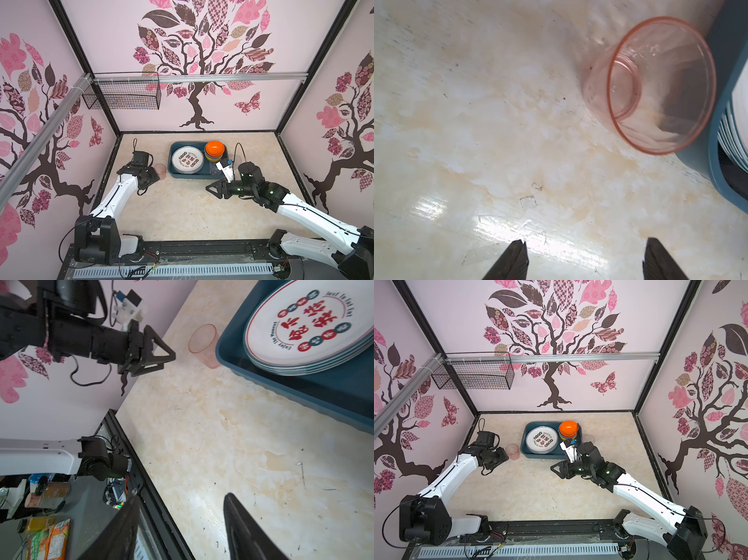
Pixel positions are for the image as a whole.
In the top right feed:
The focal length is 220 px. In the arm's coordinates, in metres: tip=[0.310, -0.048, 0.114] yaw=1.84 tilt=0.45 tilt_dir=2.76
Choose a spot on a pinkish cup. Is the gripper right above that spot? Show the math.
Pinkish cup: at (650, 84)
Going straight down, the gripper lands at: (545, 174)
Offset right in the image ≈ 0.100 m
Offset up in the image ≈ 0.074 m
Image right, in the arm's axes = (cos(yaw), sin(yaw)) = (cos(1.84), sin(1.84)) = (-0.266, 0.964)
Image up, in the arm's axes = (-sin(yaw), cos(yaw)) = (-0.964, -0.266)
Move = offset right × image right + offset up × image up = 0.100 × (-0.266, 0.964) + 0.074 × (-0.964, -0.266) = (-0.098, 0.077) m
New position = tip + move = (0.310, -0.048) + (-0.098, 0.077) = (0.212, 0.029) m
Distance to move = √((-0.098)² + 0.077²) = 0.125 m
Lined up (within 0.02 m)? 0.125 ≥ 0.02, so no
